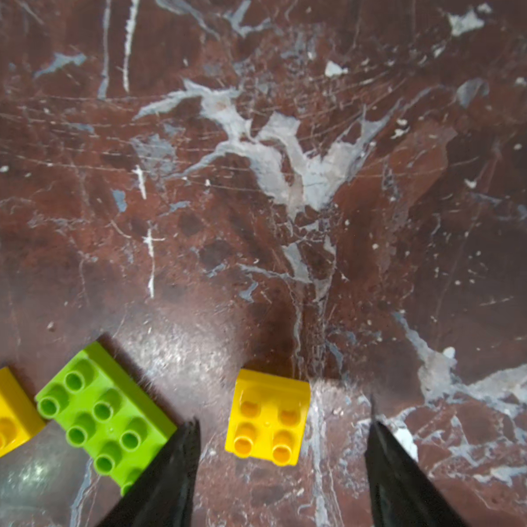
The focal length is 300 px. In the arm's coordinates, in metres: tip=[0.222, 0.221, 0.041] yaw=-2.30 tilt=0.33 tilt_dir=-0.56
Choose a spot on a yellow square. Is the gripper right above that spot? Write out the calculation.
Yellow square: pixel (270, 407)
Where the gripper would land: (287, 382)
Error right in the image ≈ -0.008 m
Error up in the image ≈ -0.008 m
Image right, in the arm's axes = (cos(yaw), sin(yaw)) = (cos(-2.30), sin(-2.30)) = (-0.666, -0.746)
Image up, in the arm's axes = (-sin(yaw), cos(yaw)) = (0.746, -0.666)
Move = error right · image right + error up · image up = -0.008 · (-0.666, -0.746) + (-0.008) · (0.746, -0.666) = (-0.001, 0.011) m
Target = tip + move = (0.222, 0.221) + (-0.001, 0.011) = (0.221, 0.232) m
Length of the move = √((-0.001)² + 0.011²) = 0.011 m
Lined up (within 0.02 m)? 0.011 < 0.02, so yes
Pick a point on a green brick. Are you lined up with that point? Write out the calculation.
Green brick: pixel (92, 398)
Where the gripper would land: (287, 382)
Error right in the image ≈ -0.084 m
Error up in the image ≈ -0.008 m
Image right, in the arm's axes = (cos(yaw), sin(yaw)) = (cos(-2.30), sin(-2.30)) = (-0.666, -0.746)
Image up, in the arm's axes = (-sin(yaw), cos(yaw)) = (0.746, -0.666)
Move = error right · image right + error up · image up = -0.084 · (-0.666, -0.746) + (-0.008) · (0.746, -0.666) = (0.050, 0.068) m
Target = tip + move = (0.222, 0.221) + (0.050, 0.068) = (0.272, 0.289) m
Length of the move = √(0.050² + 0.068²) = 0.084 m
Lined up (within 0.02 m)? 0.084 ≥ 0.02, so no
